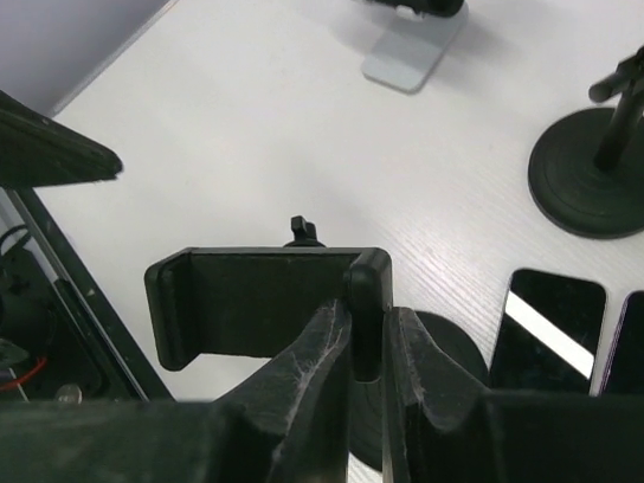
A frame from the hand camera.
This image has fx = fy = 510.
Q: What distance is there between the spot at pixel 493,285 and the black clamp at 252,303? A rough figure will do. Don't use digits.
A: twenty-eight centimetres
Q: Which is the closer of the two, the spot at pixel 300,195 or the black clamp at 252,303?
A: the black clamp at 252,303
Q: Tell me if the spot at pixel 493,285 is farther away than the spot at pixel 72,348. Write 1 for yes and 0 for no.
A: 0
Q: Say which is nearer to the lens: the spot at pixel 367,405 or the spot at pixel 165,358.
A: the spot at pixel 165,358
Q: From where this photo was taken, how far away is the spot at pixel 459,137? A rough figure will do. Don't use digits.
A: forty-four centimetres
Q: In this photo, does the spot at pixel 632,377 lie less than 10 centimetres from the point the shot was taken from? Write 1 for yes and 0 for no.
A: 0
